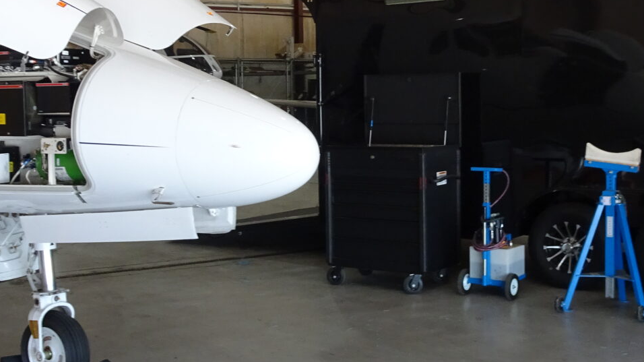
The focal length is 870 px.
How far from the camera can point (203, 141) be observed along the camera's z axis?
3266 millimetres

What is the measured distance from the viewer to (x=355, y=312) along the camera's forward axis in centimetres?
551

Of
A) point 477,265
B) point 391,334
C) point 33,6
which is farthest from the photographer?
point 477,265

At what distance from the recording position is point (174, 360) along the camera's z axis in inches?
180

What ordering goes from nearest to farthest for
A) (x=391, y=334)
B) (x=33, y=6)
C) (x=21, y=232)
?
(x=33, y=6), (x=21, y=232), (x=391, y=334)

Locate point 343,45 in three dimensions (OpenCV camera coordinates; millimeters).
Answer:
(183, -1115, 7117)

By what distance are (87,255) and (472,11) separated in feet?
13.2

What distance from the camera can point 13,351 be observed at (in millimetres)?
4855

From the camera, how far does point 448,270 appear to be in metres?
6.51

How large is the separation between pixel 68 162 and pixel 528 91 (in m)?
3.68

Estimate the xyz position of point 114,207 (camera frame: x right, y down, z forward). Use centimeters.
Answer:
(-83, 11, 357)

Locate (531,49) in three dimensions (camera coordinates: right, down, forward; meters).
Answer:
(1.50, -0.94, 6.13)

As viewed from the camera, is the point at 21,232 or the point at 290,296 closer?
the point at 21,232

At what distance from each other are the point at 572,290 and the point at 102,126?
3204 millimetres

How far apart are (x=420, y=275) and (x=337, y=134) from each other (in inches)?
66.2

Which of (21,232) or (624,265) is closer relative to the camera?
(21,232)

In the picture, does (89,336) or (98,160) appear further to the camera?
(89,336)

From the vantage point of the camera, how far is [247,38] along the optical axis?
14530 mm

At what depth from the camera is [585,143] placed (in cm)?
594

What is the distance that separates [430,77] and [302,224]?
6.73 feet

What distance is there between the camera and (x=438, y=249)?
602 centimetres

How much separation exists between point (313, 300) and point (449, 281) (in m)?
1.13

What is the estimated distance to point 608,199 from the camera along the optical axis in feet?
17.0
